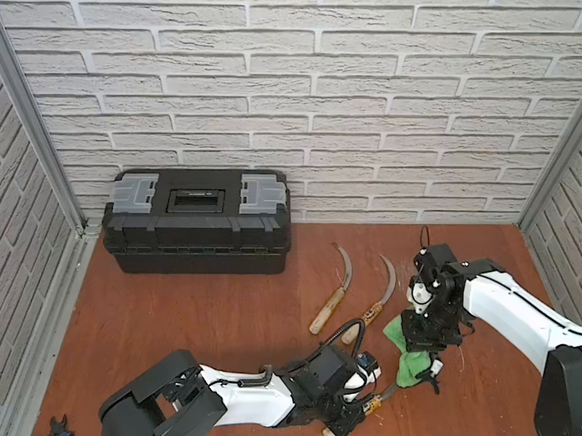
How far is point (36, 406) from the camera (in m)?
0.94
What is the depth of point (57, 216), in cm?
117.3
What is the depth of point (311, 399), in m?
0.73
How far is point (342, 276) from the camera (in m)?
1.12
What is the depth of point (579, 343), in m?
0.52
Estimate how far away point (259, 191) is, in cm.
105.4
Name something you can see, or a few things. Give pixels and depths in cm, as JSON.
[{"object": "blue handled pliers", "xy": [56, 431], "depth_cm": 87.2}, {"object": "black plastic toolbox", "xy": [155, 221], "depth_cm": 99.7}]
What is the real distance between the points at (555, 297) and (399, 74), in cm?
66.2
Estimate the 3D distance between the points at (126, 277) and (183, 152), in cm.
32.9
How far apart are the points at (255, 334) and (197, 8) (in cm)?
65.0
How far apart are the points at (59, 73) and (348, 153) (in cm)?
65.0
